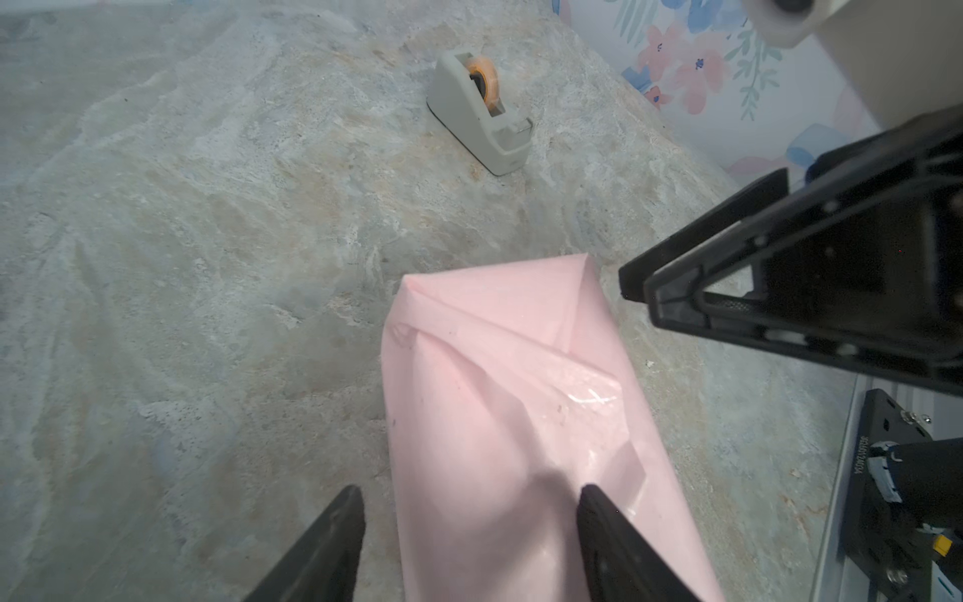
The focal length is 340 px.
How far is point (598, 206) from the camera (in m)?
0.379
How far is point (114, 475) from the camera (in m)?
0.168
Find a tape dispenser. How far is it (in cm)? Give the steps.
Location: (479, 117)
Opposite edges: (436, 62), (528, 154)
Span in the image = √((528 − 436)² + (154 − 62)²) = 130 px
Real span ≈ 12.3 cm
Distance from the camera = focal length × real span ÷ span in the image = 340 × 12.3 ÷ 130 = 32.2 cm
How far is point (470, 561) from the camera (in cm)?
8.9
